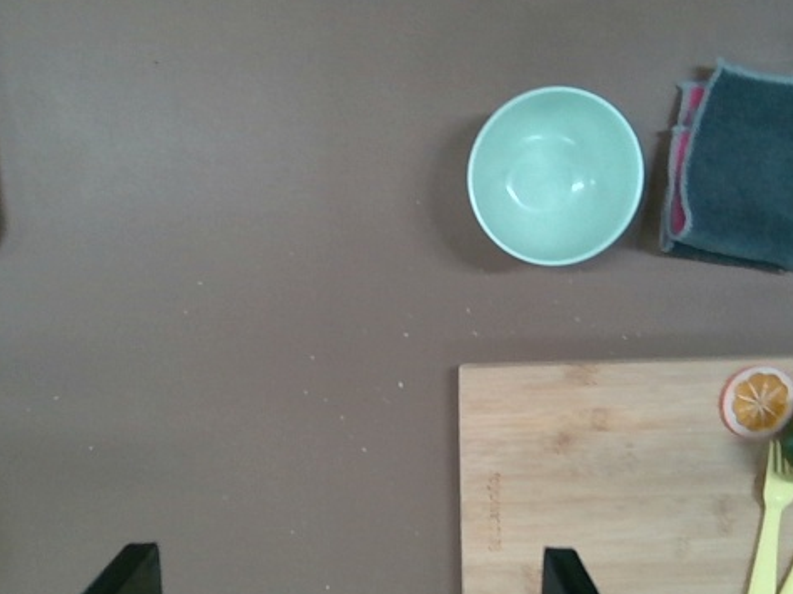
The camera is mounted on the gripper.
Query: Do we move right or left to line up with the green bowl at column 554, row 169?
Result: Right, as far as I can tell.
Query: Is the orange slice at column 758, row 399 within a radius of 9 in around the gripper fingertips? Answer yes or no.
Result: No
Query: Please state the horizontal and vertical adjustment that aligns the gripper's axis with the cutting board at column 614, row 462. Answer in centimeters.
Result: Go 18.5 cm right and 8.9 cm down.
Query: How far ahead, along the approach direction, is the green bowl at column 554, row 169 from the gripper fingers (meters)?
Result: About 0.334 m.
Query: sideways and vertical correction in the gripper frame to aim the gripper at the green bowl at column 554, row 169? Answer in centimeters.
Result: You'd move 12.8 cm right and 13.9 cm up.
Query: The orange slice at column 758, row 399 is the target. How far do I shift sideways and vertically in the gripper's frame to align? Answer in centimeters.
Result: It's 29.3 cm right and 3.5 cm down.
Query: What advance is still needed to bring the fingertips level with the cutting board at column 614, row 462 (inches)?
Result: 13.5 in in the pointing direction.
